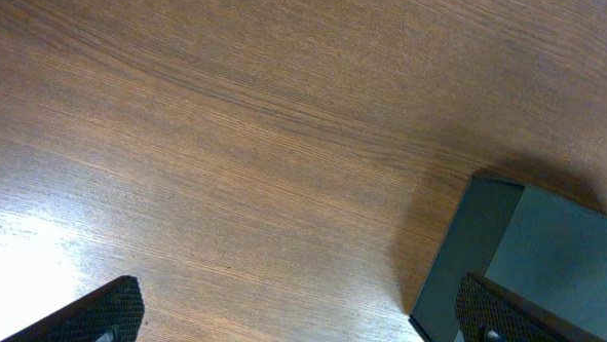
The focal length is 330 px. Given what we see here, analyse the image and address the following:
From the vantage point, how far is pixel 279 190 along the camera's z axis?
35.9cm

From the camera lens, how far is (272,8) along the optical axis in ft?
1.112

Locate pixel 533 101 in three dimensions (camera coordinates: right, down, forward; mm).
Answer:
(257, -78, 371)

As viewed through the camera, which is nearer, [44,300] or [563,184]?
[44,300]

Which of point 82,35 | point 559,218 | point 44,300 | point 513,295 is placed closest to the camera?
point 513,295

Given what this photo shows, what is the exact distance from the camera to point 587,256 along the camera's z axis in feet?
0.995

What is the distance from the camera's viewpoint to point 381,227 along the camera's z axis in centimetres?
37.2

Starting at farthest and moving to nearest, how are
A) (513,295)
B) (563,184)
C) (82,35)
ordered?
(563,184) → (82,35) → (513,295)

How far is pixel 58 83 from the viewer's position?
330mm

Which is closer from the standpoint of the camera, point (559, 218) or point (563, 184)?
point (559, 218)

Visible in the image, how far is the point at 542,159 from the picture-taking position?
1.244 feet

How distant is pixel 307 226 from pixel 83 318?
30.1 cm

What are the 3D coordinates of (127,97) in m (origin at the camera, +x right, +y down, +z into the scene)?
(-0.178, -0.075, 0.337)

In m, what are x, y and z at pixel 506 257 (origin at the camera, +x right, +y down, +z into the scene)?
(0.183, 0.078, 0.297)

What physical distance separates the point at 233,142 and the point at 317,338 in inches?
9.55

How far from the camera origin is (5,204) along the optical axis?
0.338m

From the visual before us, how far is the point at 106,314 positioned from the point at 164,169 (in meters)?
0.289

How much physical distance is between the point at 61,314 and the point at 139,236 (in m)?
0.313

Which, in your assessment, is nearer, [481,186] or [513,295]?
[513,295]

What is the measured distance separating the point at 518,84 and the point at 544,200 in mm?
144

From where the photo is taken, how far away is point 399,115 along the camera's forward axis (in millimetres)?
361

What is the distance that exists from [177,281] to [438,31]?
1.278 ft

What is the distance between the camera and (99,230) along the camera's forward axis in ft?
1.143
